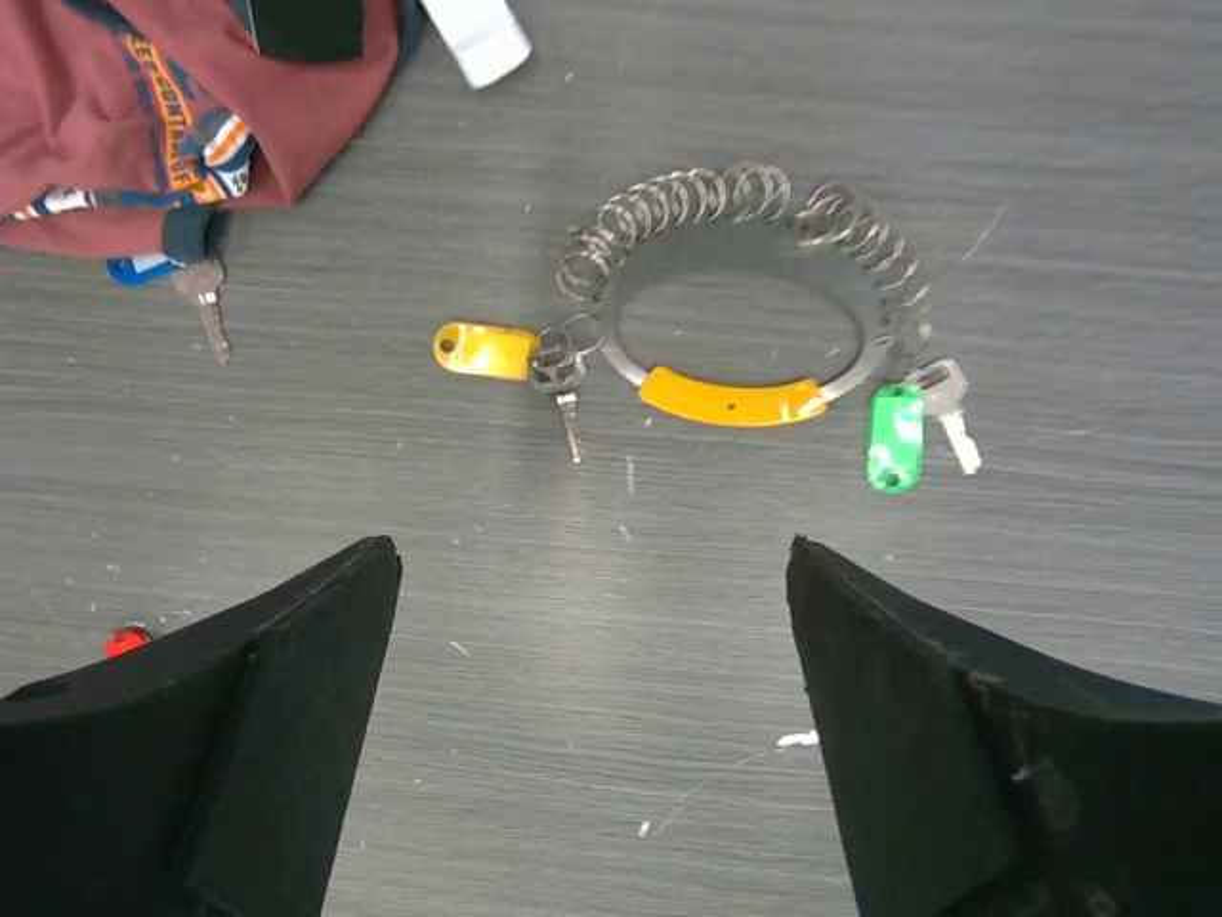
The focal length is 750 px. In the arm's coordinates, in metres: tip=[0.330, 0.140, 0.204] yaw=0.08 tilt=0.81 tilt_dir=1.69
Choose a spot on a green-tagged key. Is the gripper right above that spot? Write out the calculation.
Green-tagged key: at (898, 409)
Going straight down, the gripper lands at: (614, 481)
Gap right in the picture ≈ 0.124 m
Gap up in the picture ≈ 0.032 m
Picture right, in the arm's axes = (cos(yaw), sin(yaw)) = (cos(0.08), sin(0.08)) = (0.997, 0.080)
Picture up, in the arm's axes = (-sin(yaw), cos(yaw)) = (-0.080, 0.997)
Move = gap right * picture right + gap up * picture up = 0.124 * (0.997, 0.080) + 0.032 * (-0.080, 0.997) = (0.121, 0.042) m
Target = tip + move = (0.330, 0.140) + (0.121, 0.042) = (0.451, 0.182) m
Distance to move = sqrt(0.121^2 + 0.042^2) = 0.128 m
Lined up (within 0.02 m)? 0.128 >= 0.02, so no
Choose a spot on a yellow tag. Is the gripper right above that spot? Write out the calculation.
Yellow tag: at (468, 348)
Going straight down, the gripper lands at: (614, 481)
Gap right in the picture ≈ -0.064 m
Gap up in the picture ≈ 0.059 m
Picture right, in the arm's axes = (cos(yaw), sin(yaw)) = (cos(0.08), sin(0.08)) = (0.997, 0.080)
Picture up, in the arm's axes = (-sin(yaw), cos(yaw)) = (-0.080, 0.997)
Move = gap right * picture right + gap up * picture up = -0.064 * (0.997, 0.080) + 0.059 * (-0.080, 0.997) = (-0.069, 0.054) m
Target = tip + move = (0.330, 0.140) + (-0.069, 0.054) = (0.261, 0.194) m
Distance to move = sqrt((-0.069)^2 + 0.054^2) = 0.088 m
Lined up (within 0.02 m)? 0.088 >= 0.02, so no
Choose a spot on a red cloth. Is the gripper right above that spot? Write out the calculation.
Red cloth: at (79, 128)
Going straight down, the gripper lands at: (614, 481)
Gap right in the picture ≈ -0.210 m
Gap up in the picture ≈ 0.142 m
Picture right, in the arm's axes = (cos(yaw), sin(yaw)) = (cos(0.08), sin(0.08)) = (0.997, 0.080)
Picture up, in the arm's axes = (-sin(yaw), cos(yaw)) = (-0.080, 0.997)
Move = gap right * picture right + gap up * picture up = -0.210 * (0.997, 0.080) + 0.142 * (-0.080, 0.997) = (-0.221, 0.125) m
Target = tip + move = (0.330, 0.140) + (-0.221, 0.125) = (0.109, 0.265) m
Distance to move = sqrt((-0.221)^2 + 0.125^2) = 0.254 m
Lined up (within 0.02 m)? 0.254 >= 0.02, so no
